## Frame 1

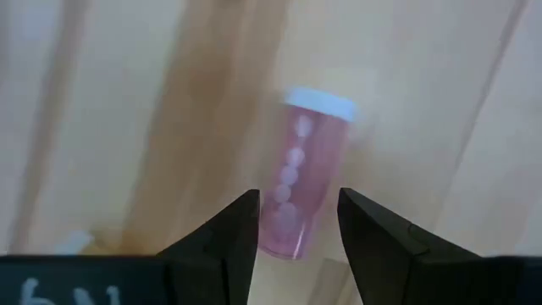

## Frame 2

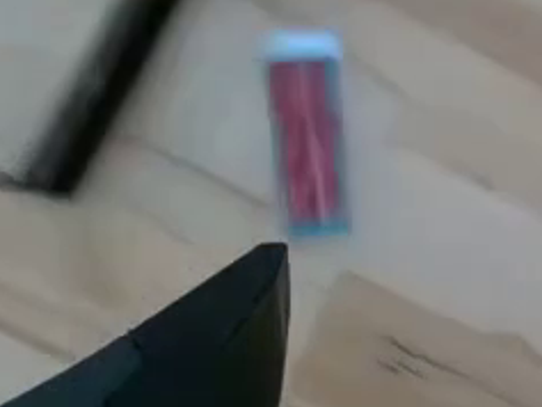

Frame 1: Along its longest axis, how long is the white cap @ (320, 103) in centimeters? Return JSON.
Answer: {"result_cm": 3.0}
